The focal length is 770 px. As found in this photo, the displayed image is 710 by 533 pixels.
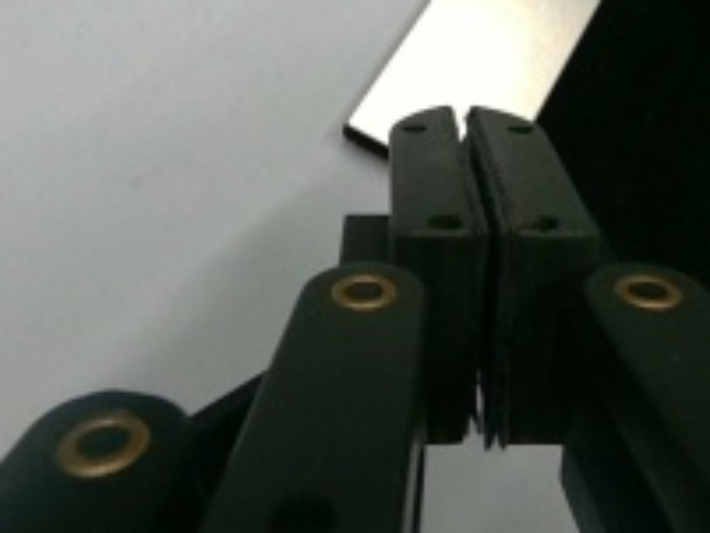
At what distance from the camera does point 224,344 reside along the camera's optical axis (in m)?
0.127

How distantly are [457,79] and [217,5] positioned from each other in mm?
49

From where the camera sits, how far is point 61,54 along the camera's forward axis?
0.472 feet

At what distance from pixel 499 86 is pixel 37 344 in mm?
92

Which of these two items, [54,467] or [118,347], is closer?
[54,467]

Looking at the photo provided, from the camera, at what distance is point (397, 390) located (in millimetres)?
65

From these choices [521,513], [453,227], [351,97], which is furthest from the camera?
[351,97]

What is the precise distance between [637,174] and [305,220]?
0.061m

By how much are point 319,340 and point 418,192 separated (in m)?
0.027

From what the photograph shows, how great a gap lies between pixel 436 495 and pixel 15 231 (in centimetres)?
8.2

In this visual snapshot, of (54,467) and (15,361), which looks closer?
(54,467)

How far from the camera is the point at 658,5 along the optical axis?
15.0cm

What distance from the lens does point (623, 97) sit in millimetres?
142

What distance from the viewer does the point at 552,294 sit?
8.3 centimetres

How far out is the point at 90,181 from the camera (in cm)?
13.6

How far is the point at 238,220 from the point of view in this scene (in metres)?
0.134

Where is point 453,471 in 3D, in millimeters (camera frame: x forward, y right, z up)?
(122, 16, -32)

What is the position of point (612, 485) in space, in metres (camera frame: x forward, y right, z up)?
(0.075, 0.025, -0.021)

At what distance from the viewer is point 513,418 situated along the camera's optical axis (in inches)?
3.42

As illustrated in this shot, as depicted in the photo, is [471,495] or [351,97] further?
[351,97]

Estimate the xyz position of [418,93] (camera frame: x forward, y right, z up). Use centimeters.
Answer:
(14.2, 1.2, 3.3)

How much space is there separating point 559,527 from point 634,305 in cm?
5.8

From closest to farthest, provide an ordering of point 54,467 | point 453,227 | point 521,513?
1. point 54,467
2. point 453,227
3. point 521,513
